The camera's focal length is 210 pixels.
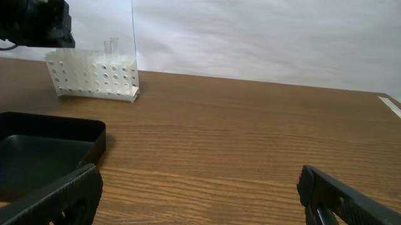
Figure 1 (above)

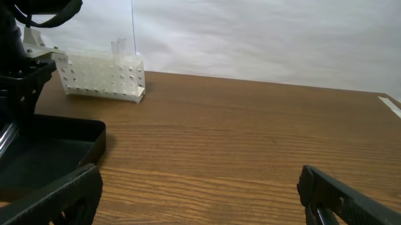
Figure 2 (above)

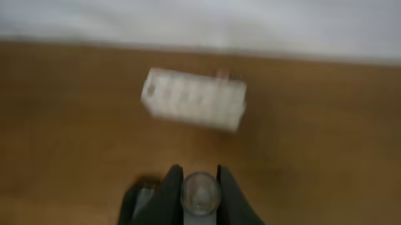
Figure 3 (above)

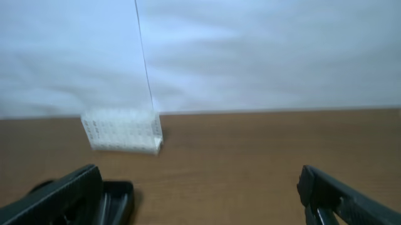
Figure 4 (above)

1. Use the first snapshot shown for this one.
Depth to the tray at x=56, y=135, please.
About 34.3 centimeters
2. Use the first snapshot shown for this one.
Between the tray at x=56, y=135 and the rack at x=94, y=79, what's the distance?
About 15.2 centimeters
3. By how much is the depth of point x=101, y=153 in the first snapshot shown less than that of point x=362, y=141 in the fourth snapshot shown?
16.8 centimeters
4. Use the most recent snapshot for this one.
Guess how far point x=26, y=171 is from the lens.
About 46.1 centimeters
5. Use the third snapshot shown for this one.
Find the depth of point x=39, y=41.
About 54.7 centimeters
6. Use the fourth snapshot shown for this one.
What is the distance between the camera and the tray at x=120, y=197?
About 36.7 centimeters
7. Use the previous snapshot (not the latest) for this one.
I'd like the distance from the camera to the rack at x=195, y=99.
About 35.4 centimeters
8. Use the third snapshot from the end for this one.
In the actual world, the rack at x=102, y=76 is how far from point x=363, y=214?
About 47.2 centimeters
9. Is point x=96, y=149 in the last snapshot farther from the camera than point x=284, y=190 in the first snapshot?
Yep
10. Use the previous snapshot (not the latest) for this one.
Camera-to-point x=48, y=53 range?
About 52.9 centimeters
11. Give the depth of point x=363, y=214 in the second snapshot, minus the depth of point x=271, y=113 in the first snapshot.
-42.1 centimeters
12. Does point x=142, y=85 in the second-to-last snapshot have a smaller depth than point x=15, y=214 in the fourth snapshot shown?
Nope
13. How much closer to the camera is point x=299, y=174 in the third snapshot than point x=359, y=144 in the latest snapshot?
9.9 centimeters
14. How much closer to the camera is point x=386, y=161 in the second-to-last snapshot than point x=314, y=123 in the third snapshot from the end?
8.3 centimeters
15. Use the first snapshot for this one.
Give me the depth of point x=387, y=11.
About 52.1 centimeters
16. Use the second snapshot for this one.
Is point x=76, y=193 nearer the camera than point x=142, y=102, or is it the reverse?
Point x=76, y=193
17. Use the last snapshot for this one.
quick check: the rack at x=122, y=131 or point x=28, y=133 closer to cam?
The rack at x=122, y=131
